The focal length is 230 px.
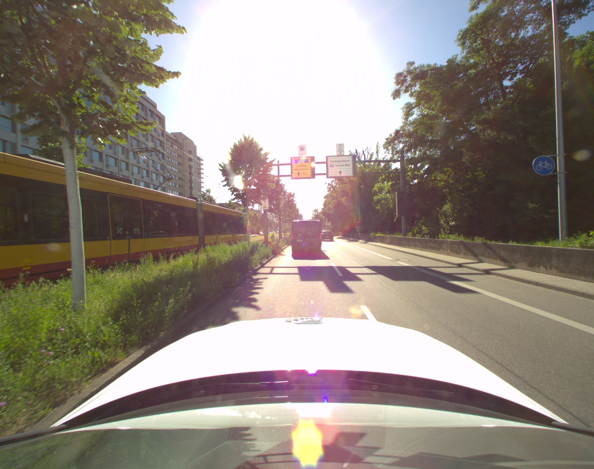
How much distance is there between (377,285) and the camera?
20.1ft

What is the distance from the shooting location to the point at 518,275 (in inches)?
262

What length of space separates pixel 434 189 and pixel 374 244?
21.6ft

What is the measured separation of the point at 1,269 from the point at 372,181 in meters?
37.0

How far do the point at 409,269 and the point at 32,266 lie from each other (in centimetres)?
1096

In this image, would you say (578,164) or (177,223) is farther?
(177,223)

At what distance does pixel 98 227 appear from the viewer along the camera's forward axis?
24.4 feet

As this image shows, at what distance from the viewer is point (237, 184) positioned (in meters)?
12.9

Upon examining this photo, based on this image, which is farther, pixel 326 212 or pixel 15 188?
pixel 326 212

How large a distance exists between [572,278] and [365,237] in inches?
875

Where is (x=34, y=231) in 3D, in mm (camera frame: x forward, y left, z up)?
(6114, 6846, 92)

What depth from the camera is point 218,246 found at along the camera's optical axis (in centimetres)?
1324

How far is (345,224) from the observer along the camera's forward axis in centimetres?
4773

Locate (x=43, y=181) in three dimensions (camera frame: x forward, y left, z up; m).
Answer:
(6.01, 6.53, 1.36)

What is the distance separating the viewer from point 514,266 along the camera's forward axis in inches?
307

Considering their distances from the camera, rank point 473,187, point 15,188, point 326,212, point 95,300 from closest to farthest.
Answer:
point 95,300 → point 15,188 → point 473,187 → point 326,212

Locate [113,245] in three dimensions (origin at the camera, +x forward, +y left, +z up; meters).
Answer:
(7.96, 6.26, -0.38)

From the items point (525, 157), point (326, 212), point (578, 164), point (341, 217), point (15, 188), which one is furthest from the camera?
point (326, 212)

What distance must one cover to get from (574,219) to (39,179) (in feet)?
52.2

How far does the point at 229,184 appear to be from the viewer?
13140 millimetres

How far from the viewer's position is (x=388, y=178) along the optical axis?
20.3 metres

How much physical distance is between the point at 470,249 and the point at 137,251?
1388 centimetres

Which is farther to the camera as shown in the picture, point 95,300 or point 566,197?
point 566,197
